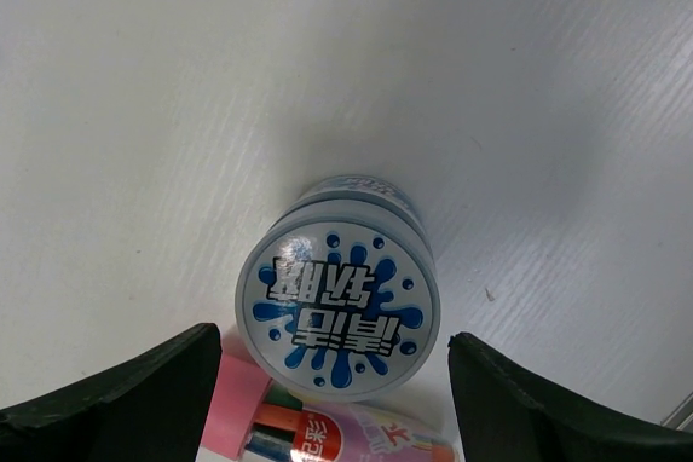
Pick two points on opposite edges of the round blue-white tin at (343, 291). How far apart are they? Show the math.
Real size ≈ 6.1 cm
Edges: (276, 223), (418, 366)
Apparent size = √((418 − 276)² + (366 − 223)²) = 202 px
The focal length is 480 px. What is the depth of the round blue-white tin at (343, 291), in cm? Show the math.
Distance = focal length × real size ÷ apparent size = 480 × 6.1 ÷ 202 = 14.5 cm
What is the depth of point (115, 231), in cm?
21.6
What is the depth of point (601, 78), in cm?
17.7
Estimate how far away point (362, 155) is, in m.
0.20
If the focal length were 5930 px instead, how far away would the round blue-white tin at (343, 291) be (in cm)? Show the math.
Distance = focal length × real size ÷ apparent size = 5930 × 6.1 ÷ 202 = 179.1 cm
